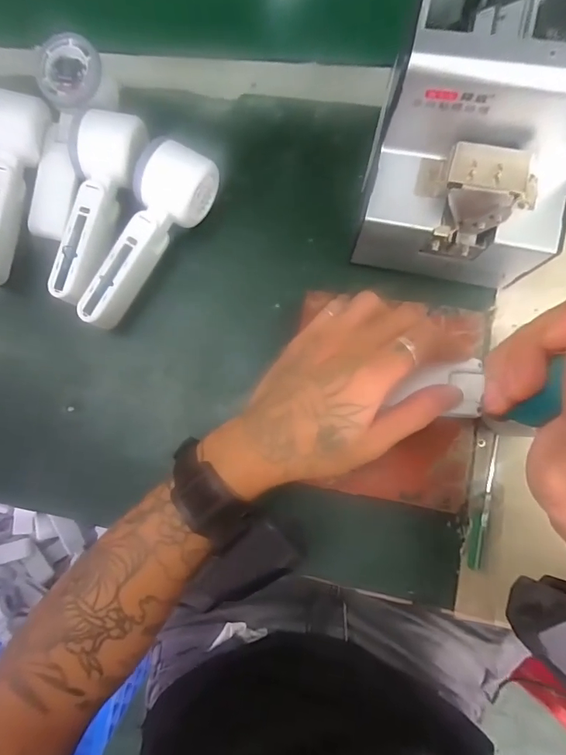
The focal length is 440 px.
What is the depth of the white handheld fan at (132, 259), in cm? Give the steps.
Edge pixels: (188, 147), (109, 329)
Physical span ≈ 16.7 cm
Apparent span = √((188 - 109)² + (329 - 147)²) = 198 px
Depth = focal length · physical span / apparent span = 440 · 16.7 / 198 = 37.1 cm
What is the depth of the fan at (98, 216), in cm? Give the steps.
Edge pixels: (121, 112), (55, 298)
Physical span ≈ 16.5 cm
Apparent span = √((121 - 55)² + (298 - 112)²) = 197 px
Depth = focal length · physical span / apparent span = 440 · 16.5 / 197 = 36.9 cm
